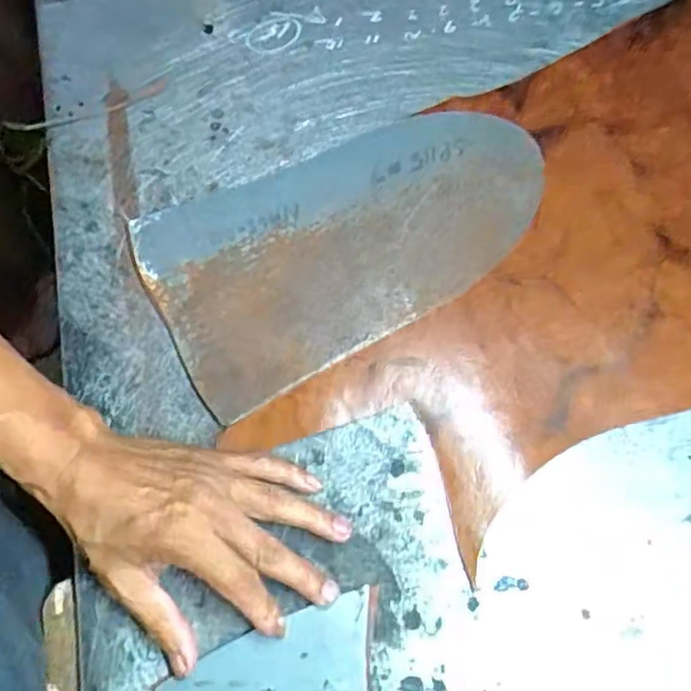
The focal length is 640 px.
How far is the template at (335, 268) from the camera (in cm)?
45.2
